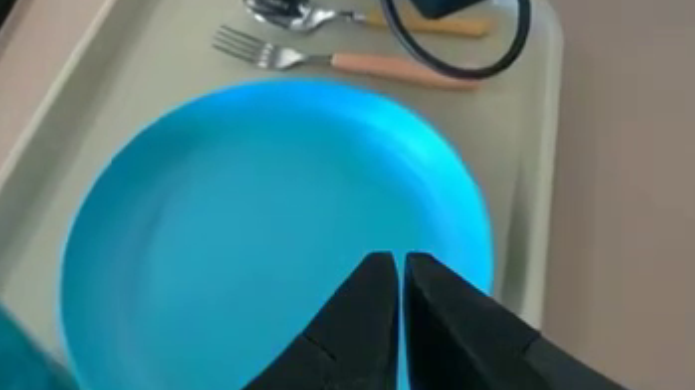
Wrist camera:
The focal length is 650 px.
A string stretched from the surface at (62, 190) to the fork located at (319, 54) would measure 8.3 inches.
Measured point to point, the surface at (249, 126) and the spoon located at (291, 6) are 5.5 inches apart.
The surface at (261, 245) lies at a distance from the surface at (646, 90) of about 11.8 inches.
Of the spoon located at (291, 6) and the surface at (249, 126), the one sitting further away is the spoon located at (291, 6).
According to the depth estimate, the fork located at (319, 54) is 19.5 inches from the camera.
